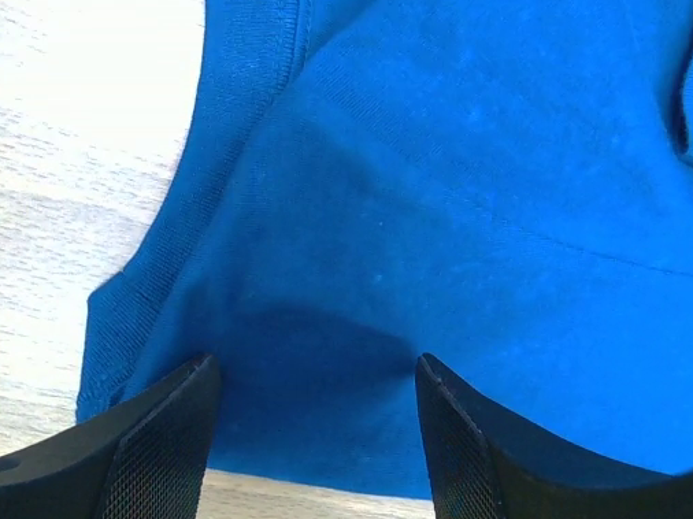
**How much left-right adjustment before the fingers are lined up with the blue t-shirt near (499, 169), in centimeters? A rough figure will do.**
5 centimeters to the right.

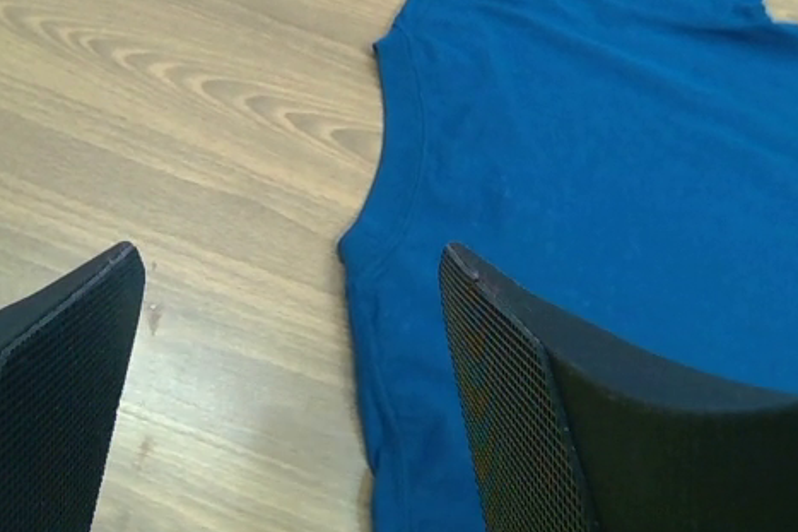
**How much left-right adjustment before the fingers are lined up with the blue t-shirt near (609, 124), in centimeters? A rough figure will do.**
19 centimeters to the right.

